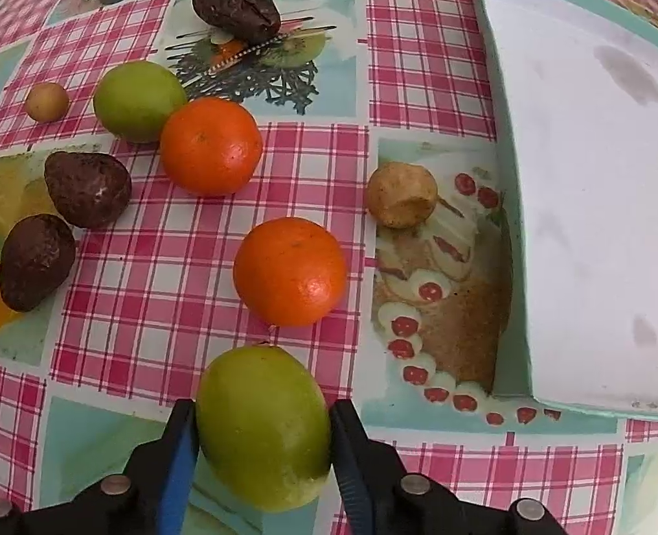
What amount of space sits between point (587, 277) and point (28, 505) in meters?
0.251

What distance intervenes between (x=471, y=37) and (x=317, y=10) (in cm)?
8.6

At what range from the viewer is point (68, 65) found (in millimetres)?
193

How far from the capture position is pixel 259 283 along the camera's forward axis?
116 millimetres

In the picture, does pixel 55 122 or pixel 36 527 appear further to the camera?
pixel 55 122

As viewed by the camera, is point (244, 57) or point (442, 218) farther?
point (244, 57)

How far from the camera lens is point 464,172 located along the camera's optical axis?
0.156 meters

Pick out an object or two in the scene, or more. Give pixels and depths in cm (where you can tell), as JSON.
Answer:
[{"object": "green fruit", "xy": [265, 427], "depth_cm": 9.1}, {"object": "tray", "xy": [651, 226]}]

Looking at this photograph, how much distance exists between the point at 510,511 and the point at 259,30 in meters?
0.212

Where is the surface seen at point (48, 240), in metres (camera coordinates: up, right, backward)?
(0.013, -0.104, -0.123)

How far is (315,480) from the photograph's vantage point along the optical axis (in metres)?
0.096

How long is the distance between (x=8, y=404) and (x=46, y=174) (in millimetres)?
105

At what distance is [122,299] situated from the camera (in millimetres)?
141

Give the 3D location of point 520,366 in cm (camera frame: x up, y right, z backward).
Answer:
(-2.7, 5.7, -10.5)

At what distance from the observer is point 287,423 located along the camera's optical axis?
9.2cm

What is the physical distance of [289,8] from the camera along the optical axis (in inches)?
7.62

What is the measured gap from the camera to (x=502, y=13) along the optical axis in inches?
7.24

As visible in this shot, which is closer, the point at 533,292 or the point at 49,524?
the point at 49,524
